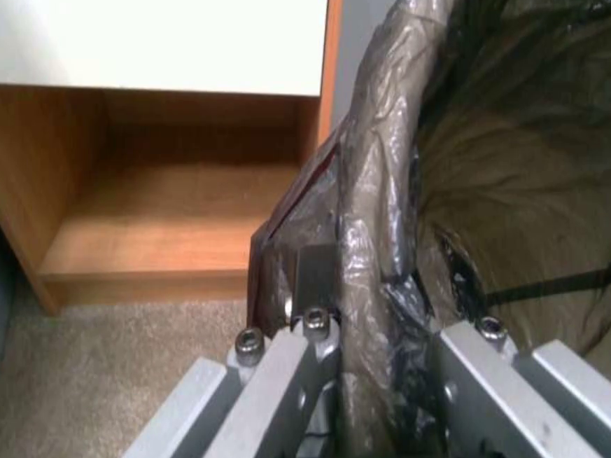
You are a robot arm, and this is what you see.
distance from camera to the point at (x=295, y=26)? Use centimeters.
30.5
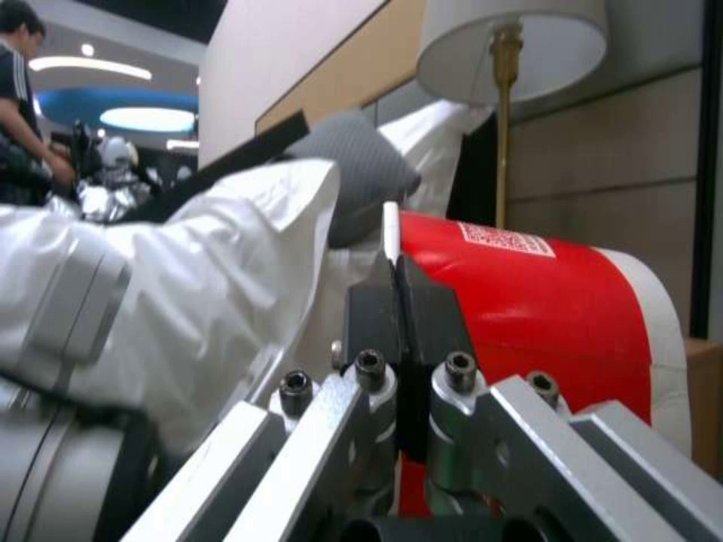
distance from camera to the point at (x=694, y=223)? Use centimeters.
52.0
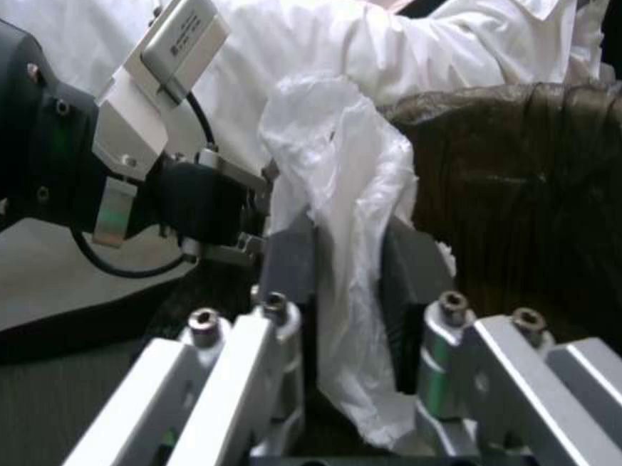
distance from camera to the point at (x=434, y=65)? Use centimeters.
48.6
